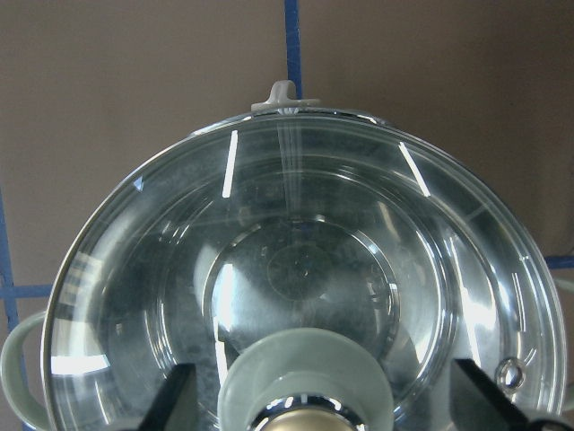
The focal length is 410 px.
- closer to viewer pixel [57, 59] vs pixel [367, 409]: pixel [367, 409]
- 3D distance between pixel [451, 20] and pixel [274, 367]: 27.5 centimetres
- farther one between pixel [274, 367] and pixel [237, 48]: pixel [237, 48]
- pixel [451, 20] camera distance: 30.1 centimetres
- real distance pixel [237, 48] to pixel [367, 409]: 25.7 centimetres
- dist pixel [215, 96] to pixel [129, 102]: 6.6 centimetres
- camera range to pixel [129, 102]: 31.3 centimetres
